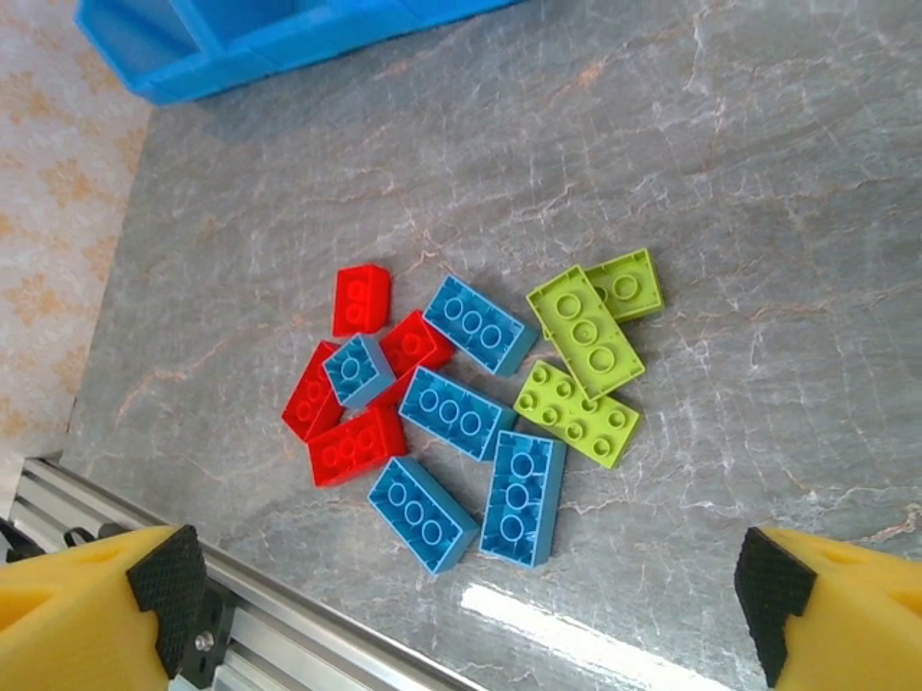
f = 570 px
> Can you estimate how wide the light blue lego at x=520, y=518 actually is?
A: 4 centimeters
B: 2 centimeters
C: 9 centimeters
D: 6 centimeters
A: 4 centimeters
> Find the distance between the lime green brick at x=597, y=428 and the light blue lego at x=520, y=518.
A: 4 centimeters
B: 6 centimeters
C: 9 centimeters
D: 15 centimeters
B: 6 centimeters
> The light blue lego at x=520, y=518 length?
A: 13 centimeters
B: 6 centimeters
B: 6 centimeters
